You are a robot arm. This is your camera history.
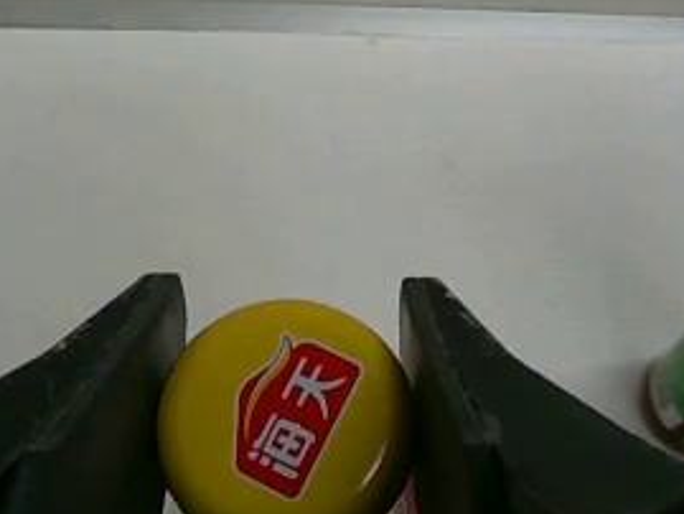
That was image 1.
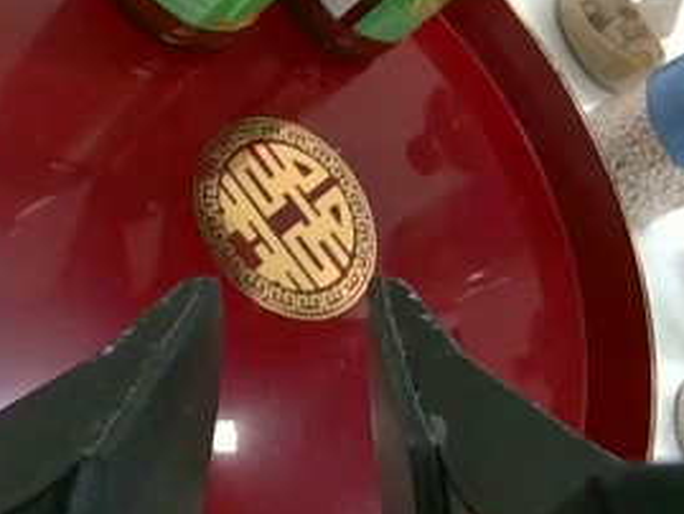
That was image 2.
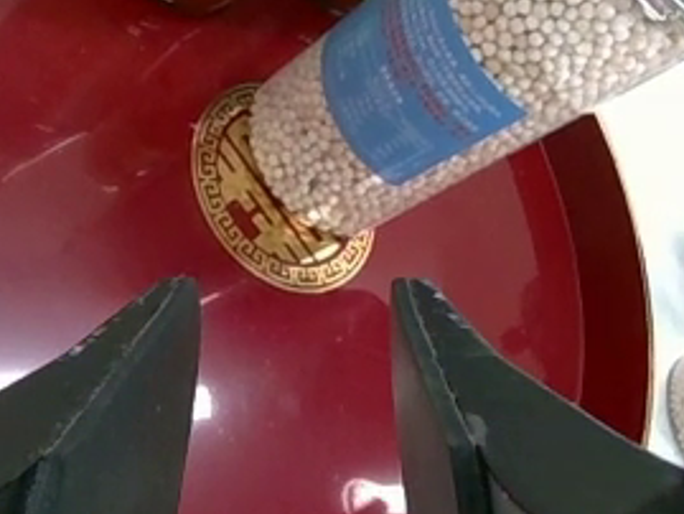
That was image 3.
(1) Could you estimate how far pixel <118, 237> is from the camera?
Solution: About 266 mm.
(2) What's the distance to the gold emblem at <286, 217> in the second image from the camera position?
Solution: About 319 mm.
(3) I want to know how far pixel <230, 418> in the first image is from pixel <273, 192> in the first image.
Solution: About 368 mm.
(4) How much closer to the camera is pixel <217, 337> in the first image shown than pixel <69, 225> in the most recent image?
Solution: 128 mm.
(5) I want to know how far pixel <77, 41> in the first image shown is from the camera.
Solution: About 515 mm.
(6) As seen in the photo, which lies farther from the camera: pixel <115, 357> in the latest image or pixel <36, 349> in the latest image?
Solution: Pixel <36, 349> in the latest image.
